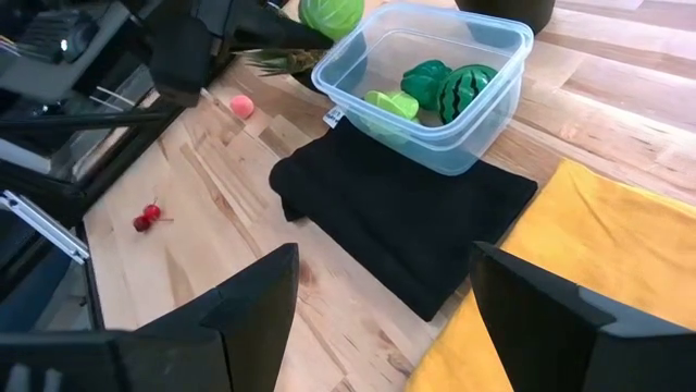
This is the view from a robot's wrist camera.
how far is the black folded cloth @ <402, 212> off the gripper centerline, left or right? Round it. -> right 3 centimetres
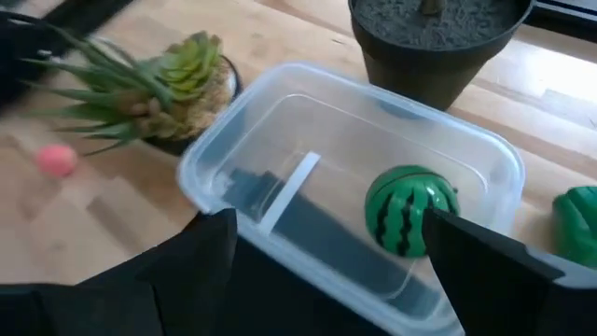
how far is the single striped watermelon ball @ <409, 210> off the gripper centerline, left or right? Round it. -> right 5 centimetres
